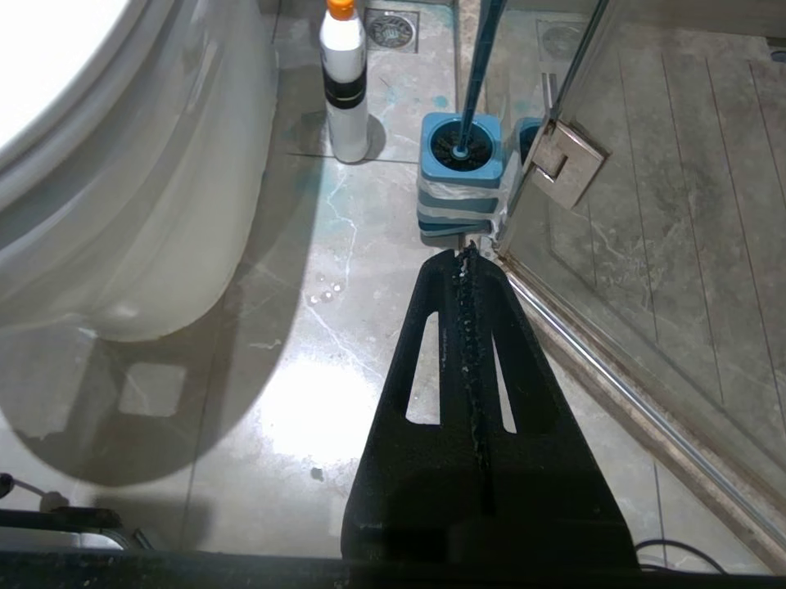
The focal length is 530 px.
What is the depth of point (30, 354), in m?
0.699
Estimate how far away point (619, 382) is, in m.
0.676
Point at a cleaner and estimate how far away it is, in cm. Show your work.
Location: (344, 83)
Edge pixels: (323, 82), (366, 80)
Apparent size = √((366 − 323)² + (82 − 80)²) = 43 px
Physical size ≈ 5.6 cm
Depth = focal length × physical size / apparent size = 530 × 5.6 / 43 = 69.0 cm
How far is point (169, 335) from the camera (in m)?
0.715
